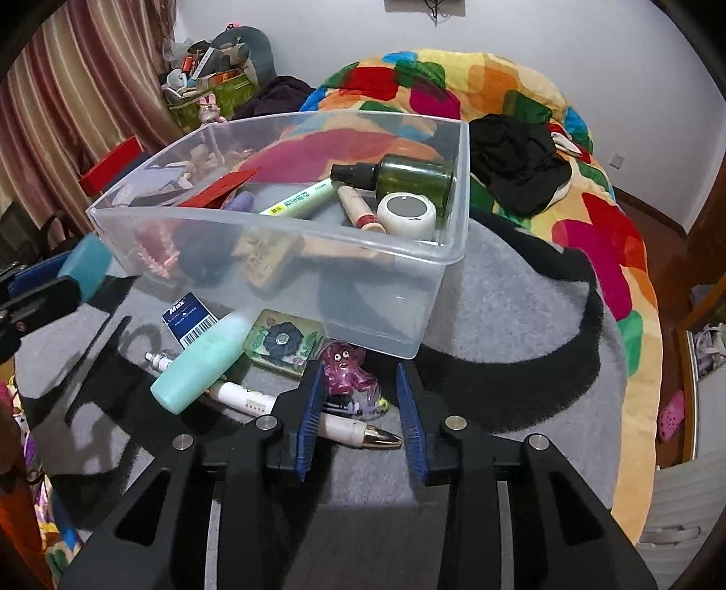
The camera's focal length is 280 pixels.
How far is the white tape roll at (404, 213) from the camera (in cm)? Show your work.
Actual size ≈ 3.6 cm
Edge pixels: (377, 209), (435, 220)
Size in pixels = sqrt((435 - 377)^2 + (220 - 209)^2) = 59 px
Depth = focal length * actual size / size in pixels = 280 * 3.6 / 59 = 17.1 cm
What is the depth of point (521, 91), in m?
0.481
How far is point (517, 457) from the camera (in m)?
0.061
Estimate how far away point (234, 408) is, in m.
0.116
